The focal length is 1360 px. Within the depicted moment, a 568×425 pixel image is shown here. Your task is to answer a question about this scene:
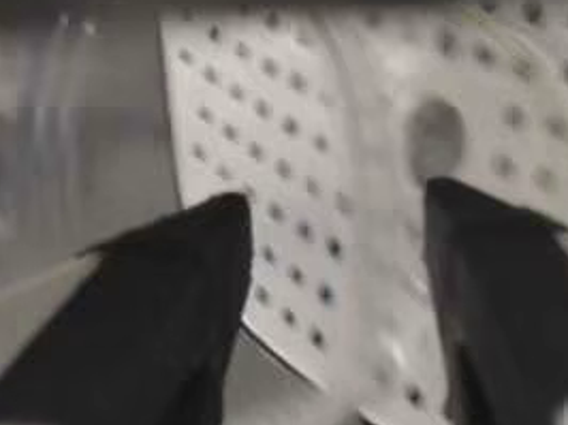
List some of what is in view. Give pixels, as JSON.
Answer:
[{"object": "cup", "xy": [88, 169]}]

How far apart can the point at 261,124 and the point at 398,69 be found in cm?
4.0

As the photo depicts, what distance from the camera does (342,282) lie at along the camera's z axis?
265 mm

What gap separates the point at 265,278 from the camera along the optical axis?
11.07 inches

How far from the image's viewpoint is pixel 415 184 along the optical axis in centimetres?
24.8

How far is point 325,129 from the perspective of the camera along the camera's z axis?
264mm

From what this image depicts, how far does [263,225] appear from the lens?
0.920 ft

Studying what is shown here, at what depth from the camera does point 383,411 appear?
25.9 cm

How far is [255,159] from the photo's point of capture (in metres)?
0.28

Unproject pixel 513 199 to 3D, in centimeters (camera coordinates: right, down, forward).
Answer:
(3.9, -0.2, 23.1)

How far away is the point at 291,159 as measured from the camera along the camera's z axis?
10.70 inches

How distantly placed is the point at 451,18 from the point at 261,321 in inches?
3.18

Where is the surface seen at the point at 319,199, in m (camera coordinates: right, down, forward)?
(0.007, -0.003, 0.267)

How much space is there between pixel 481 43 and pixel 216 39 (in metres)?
0.07
